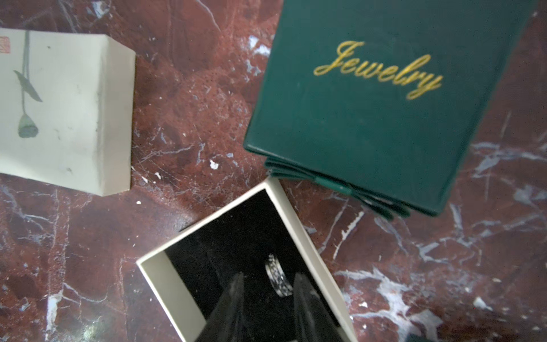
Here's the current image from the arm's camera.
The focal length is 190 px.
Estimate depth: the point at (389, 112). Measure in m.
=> Its depth is about 0.074 metres.
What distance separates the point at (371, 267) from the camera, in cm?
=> 11.6 centimetres from the camera.
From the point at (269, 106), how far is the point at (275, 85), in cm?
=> Around 0.8 centimetres, point to point.
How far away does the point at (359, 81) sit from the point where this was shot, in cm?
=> 7.4 centimetres or so.
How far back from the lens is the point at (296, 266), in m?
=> 0.103 metres from the camera.
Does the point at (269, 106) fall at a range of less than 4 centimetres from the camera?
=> no
